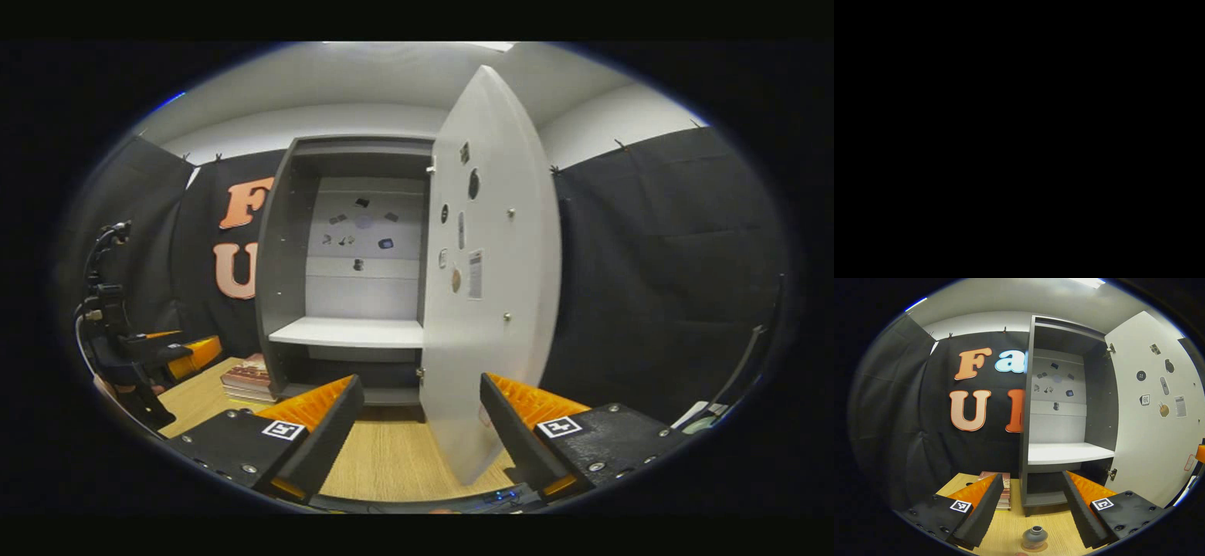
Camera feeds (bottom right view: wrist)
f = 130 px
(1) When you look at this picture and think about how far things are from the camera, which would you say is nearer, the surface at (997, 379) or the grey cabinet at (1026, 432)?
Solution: grey cabinet at (1026, 432)
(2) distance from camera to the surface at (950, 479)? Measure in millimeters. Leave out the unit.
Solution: 766
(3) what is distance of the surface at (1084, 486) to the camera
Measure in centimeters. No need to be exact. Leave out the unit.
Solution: 9
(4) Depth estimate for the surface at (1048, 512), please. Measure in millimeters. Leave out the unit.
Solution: 390
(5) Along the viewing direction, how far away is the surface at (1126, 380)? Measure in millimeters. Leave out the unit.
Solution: 301
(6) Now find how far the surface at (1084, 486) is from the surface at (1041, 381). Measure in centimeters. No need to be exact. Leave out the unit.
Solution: 61
